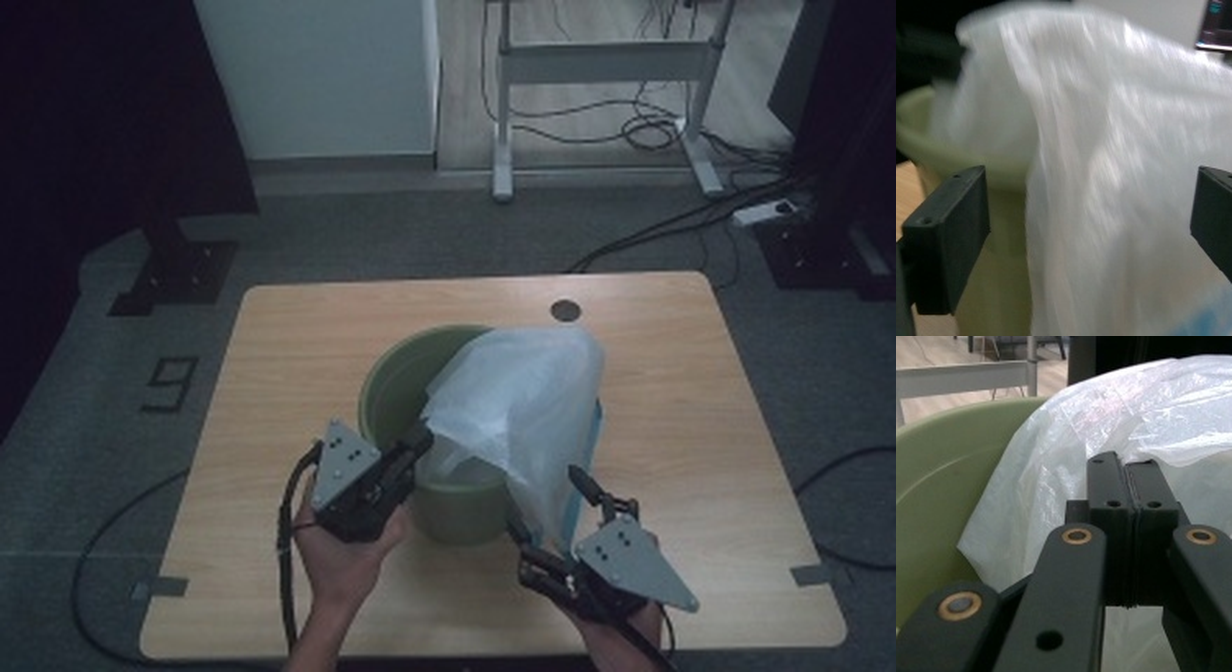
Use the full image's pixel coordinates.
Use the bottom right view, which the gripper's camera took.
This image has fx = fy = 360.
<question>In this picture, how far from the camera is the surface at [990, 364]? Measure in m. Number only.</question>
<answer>1.901</answer>
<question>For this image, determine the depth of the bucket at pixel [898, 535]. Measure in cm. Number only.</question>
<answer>18.7</answer>
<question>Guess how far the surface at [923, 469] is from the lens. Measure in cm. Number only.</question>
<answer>20.4</answer>
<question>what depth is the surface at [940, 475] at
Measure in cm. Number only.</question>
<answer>21.4</answer>
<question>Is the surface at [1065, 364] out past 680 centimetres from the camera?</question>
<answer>No.</answer>
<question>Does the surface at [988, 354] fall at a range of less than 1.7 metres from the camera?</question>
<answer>No.</answer>
